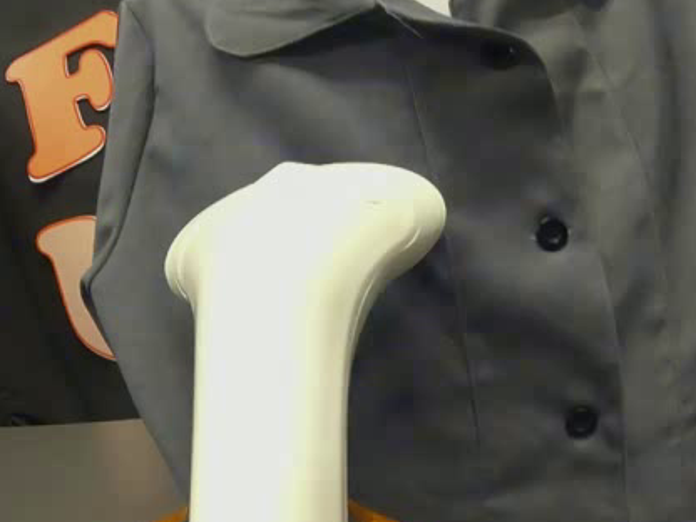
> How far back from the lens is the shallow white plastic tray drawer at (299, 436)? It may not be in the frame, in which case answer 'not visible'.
not visible
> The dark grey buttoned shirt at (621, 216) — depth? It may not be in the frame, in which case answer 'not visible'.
22.9 cm
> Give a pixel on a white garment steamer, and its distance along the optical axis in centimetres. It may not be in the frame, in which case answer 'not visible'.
(278, 450), 10.4 cm
